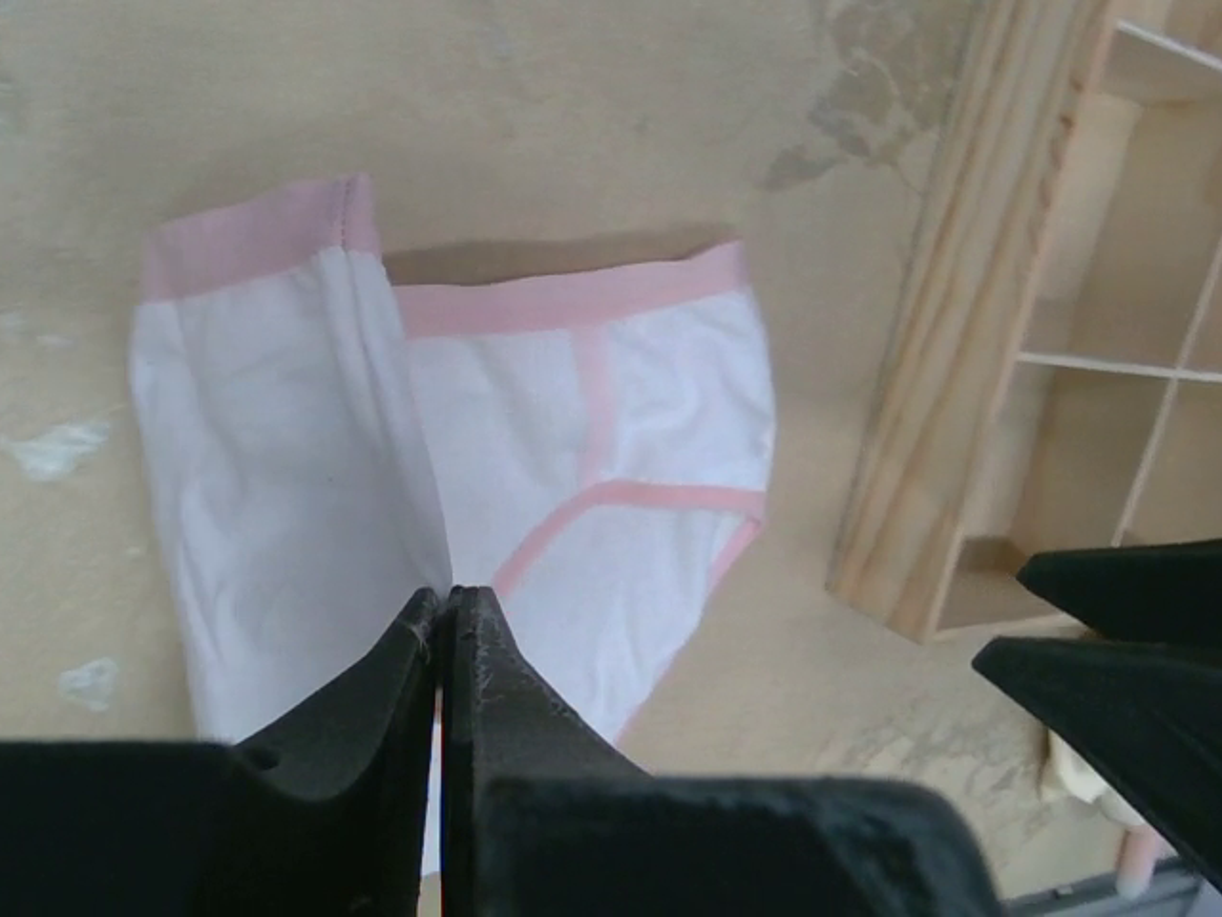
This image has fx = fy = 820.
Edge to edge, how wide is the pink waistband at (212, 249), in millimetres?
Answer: 16
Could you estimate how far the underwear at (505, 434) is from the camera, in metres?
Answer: 0.261
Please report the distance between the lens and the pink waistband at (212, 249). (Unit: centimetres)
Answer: 18.3
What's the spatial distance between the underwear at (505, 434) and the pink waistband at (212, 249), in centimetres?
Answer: 10.9
